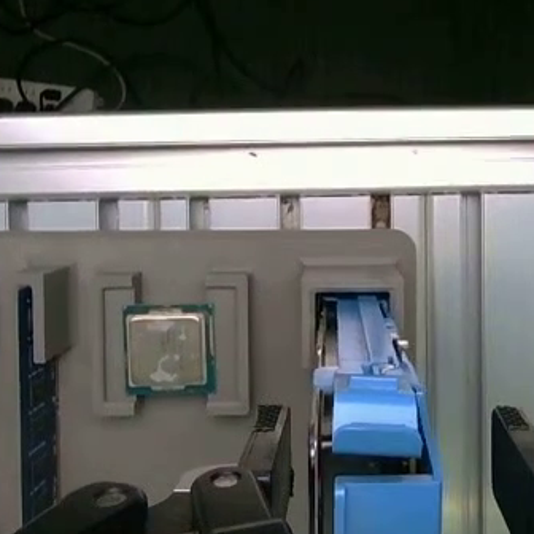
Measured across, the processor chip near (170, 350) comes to 1.5 inches.
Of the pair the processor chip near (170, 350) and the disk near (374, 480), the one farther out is the processor chip.
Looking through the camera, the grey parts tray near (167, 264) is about 10.5 inches away.
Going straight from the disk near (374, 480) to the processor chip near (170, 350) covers 6.2 inches.
